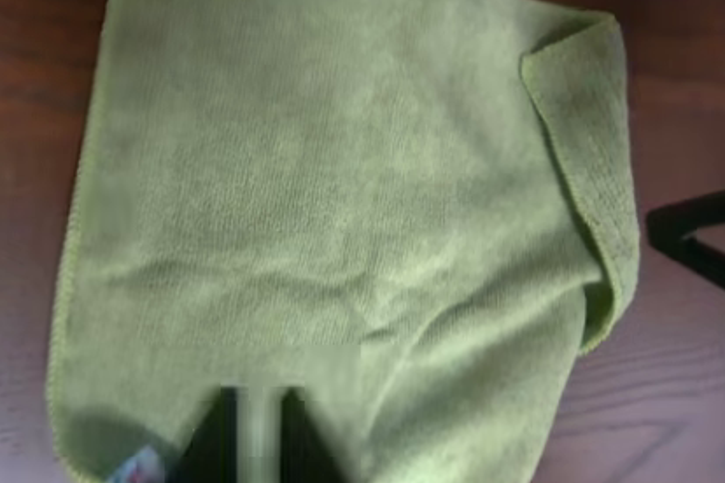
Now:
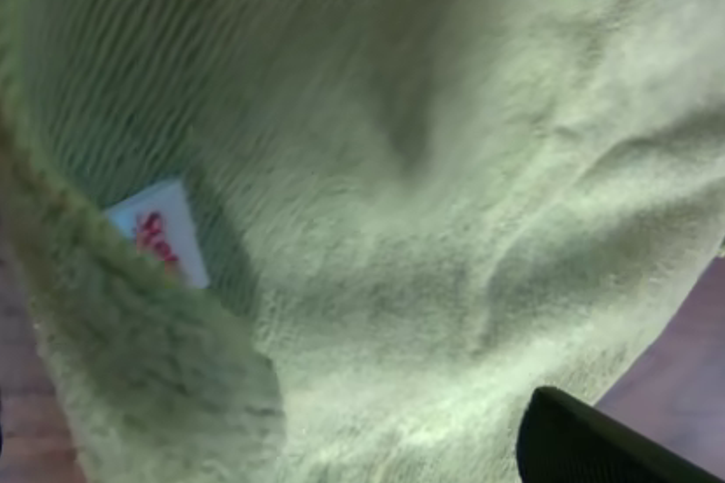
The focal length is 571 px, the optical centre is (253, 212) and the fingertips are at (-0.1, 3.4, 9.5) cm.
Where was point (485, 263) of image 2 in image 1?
[363, 422]
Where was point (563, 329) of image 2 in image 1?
[433, 447]
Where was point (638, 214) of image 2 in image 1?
[489, 348]
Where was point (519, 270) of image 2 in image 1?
[392, 418]
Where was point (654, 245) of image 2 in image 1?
[503, 367]
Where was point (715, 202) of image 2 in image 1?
[559, 316]
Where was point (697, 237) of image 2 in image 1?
[544, 349]
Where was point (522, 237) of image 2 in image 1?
[389, 396]
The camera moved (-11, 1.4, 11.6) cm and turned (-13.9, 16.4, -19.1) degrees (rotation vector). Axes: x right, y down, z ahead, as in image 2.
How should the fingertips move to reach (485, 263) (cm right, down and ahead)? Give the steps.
Same point in image 1: (363, 422)
Lens distortion: small
With the camera's turn undone = (363, 422) rotated by (13.9, -16.4, 19.1) degrees = (150, 273)
Disparity in x = 150 - 485 = -335 px
Pixels from centre = 150 - 253 = -103 px
Depth = (focal length · move right - pixels from centre · move ahead) / disparity = (571 · (-11) - (-103) · 11.6) / (-335) = (-6281 - (-1194.8)) / (-335) = -5086.2 / (-335) = 15.2 cm
Right of the camera = (x - centre x) · depth / focal length = (485 - 253) · 15.2 / 571 = 6.2 cm
Down from the camera = (y - centre y) · depth / focal length = (263 - 212) · 15.2 / 571 = 1.4 cm
Offset = (right, down, depth) - fingertips = (6.2, 1.4, 15.2) - (-0.1, 3.4, 9.5) = (6.3, -2.0, 5.7) cm
Would the fingertips close on that exact spot? no
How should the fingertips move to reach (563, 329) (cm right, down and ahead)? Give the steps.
Same point in image 1: (433, 447)
Lens distortion: small
With the camera's turn undone = (433, 447) rotated by (13.9, -16.4, 19.1) degrees = (204, 309)
Disparity in x = 204 - 563 = -359 px
Pixels from centre = 204 - 253 = -49 px
Depth = (focal length · move right - pixels from centre · move ahead) / disparity = (571 · (-11) - (-49) · 11.6) / (-359) = (-6281 - (-568.4)) / (-359) = -5712.6 / (-359) = 15.9 cm
Right of the camera = (x - centre x) · depth / focal length = (563 - 253) · 15.9 / 571 = 8.6 cm
Down from the camera = (y - centre y) · depth / focal length = (329 - 212) · 15.9 / 571 = 3.3 cm
Offset = (right, down, depth) - fingertips = (8.6, 3.3, 15.9) - (-0.1, 3.4, 9.5) = (8.7, -0.1, 6.4) cm
Would the fingertips close on that exact spot? no
